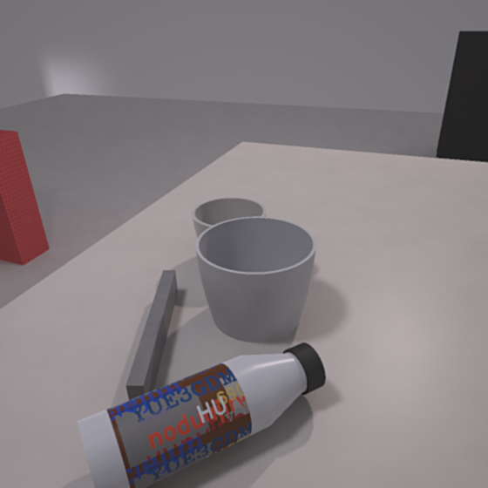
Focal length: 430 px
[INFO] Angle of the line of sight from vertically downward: 61 degrees
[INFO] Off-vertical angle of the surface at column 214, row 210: 8 degrees
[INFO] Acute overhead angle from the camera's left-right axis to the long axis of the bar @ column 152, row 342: 90 degrees
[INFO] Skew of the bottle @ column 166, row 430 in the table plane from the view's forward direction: 62 degrees
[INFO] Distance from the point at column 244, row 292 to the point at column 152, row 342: 0.07 m
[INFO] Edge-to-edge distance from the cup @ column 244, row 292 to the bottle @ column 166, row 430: 0.03 m
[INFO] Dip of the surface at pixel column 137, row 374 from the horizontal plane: 0 degrees
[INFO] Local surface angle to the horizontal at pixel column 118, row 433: 19 degrees
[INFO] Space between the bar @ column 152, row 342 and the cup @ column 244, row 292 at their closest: 0.03 m
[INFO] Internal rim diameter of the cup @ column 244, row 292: 0.09 m
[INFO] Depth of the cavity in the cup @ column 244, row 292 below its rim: 0.06 m
